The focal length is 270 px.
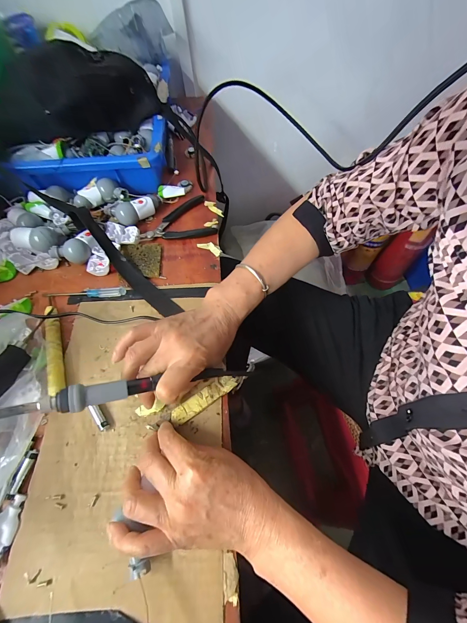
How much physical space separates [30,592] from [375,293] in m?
1.309

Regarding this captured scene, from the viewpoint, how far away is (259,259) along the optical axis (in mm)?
324

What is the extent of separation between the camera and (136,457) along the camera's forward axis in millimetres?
277

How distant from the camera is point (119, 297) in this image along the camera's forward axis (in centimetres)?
36.3

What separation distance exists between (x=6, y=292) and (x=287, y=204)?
76.0 cm

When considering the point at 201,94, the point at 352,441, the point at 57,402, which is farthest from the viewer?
the point at 201,94

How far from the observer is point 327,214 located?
32.4 centimetres

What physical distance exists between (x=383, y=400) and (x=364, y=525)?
17.3 centimetres

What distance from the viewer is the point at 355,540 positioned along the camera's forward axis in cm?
33.7

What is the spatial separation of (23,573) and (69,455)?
92 mm

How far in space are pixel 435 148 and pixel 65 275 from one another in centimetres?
45.5

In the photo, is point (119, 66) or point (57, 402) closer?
point (57, 402)

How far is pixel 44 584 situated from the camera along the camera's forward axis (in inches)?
9.02

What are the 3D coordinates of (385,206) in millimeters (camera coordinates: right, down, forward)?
(149, -103, 261)

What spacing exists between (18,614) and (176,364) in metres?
0.239

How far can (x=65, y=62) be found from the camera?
0.364m

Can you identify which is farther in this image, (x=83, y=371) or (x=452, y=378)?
(x=83, y=371)

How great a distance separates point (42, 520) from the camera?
251 mm

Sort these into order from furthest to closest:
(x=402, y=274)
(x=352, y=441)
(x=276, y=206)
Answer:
(x=402, y=274), (x=276, y=206), (x=352, y=441)

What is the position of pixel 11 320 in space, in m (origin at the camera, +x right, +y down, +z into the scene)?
(-0.260, 0.010, 0.314)

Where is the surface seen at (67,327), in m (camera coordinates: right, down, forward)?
(-0.219, 0.021, 0.352)

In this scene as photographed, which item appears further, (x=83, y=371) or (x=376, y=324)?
(x=376, y=324)

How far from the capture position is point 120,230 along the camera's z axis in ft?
1.369
